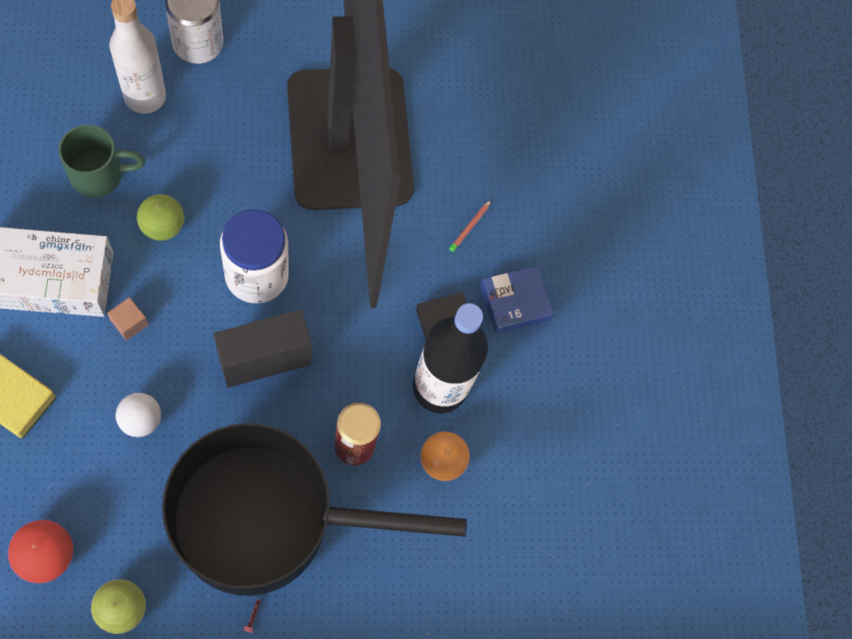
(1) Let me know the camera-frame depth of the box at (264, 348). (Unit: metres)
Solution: 1.56 metres
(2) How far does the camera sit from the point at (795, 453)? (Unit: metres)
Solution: 2.39 metres
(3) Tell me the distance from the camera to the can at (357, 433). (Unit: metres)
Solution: 1.50 metres
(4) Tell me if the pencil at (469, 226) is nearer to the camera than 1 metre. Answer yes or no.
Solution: No
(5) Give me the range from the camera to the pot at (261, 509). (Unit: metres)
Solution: 1.59 metres
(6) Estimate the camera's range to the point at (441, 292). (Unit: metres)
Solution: 1.71 metres
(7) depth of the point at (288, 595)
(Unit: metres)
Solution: 1.56 metres
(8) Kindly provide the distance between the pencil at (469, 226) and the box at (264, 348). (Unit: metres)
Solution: 0.36 metres
